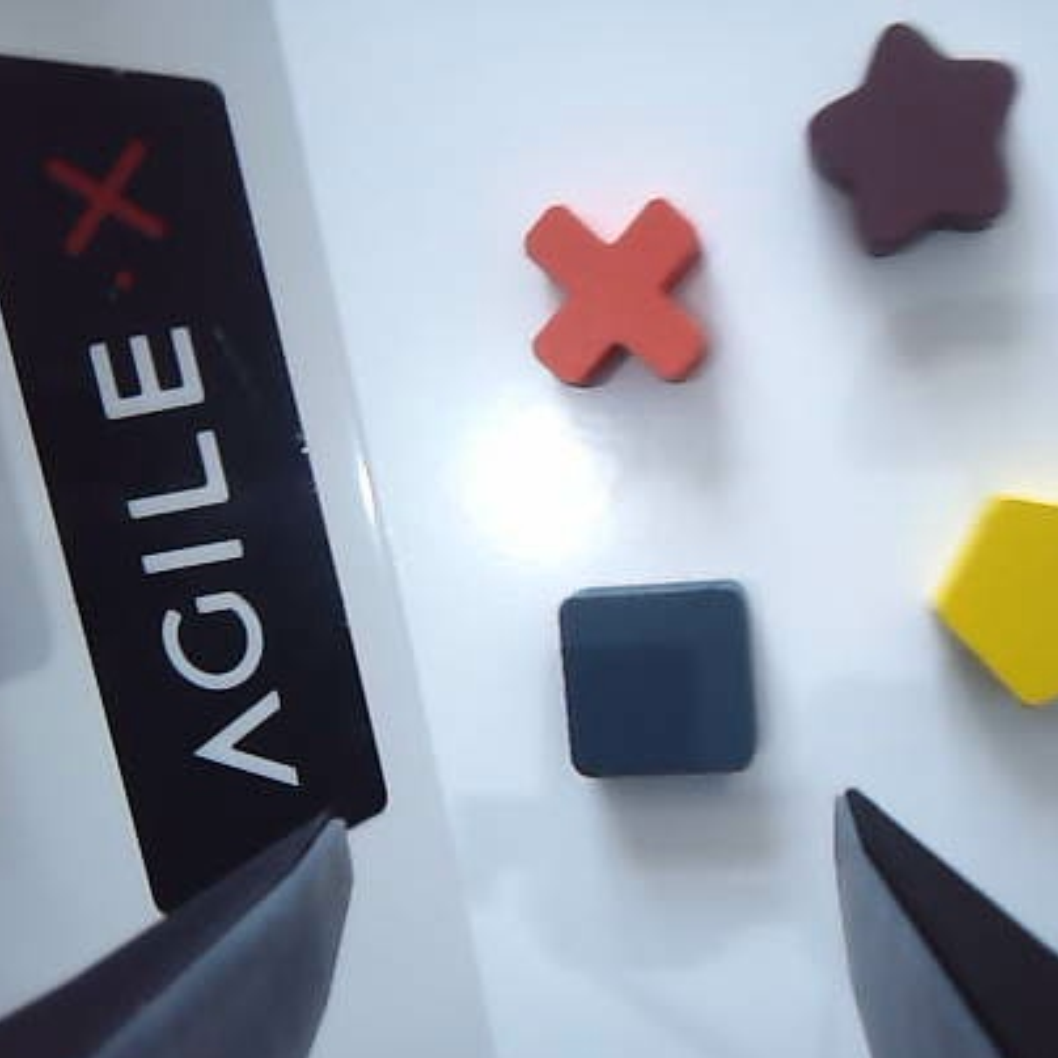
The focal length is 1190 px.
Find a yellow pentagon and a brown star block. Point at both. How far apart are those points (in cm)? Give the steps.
Yellow pentagon: at (1043, 595), depth ≈ 19.5 cm
Brown star block: at (910, 142), depth ≈ 19.1 cm
Difference across the image ≈ 7.6 cm
Depth difference = 19.5 - 19.1 = 0.4 cm
Distance = sqrt(difference across the image^2 + depth difference^2) = sqrt(7.6^2 + 0.4^2) = 7.6 cm
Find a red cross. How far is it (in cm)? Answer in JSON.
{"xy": [619, 286], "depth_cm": 19.8}
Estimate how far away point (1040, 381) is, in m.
0.201
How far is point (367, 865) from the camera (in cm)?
27.1
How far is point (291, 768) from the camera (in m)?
0.270
